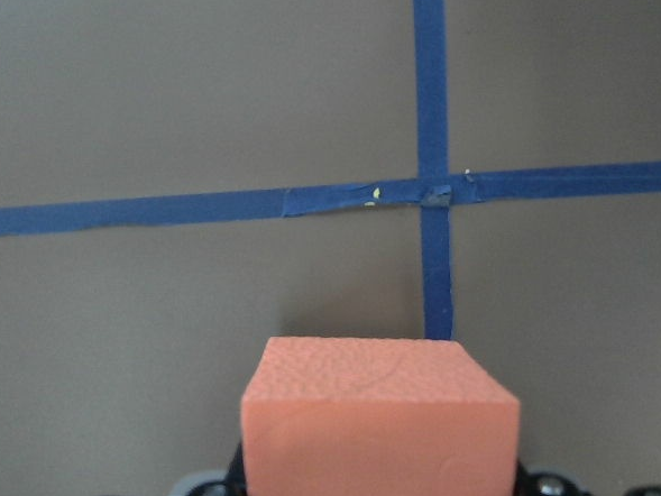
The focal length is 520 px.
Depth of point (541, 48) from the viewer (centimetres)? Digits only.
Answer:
17.0
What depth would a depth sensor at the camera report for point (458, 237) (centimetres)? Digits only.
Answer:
17.4
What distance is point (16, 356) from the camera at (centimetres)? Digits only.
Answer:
18.1
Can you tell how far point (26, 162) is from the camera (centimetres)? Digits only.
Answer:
17.6
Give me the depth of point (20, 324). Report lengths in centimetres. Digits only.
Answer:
18.0
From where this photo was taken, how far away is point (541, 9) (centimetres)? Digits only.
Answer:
17.0
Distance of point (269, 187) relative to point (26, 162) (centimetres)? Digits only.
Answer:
8.3
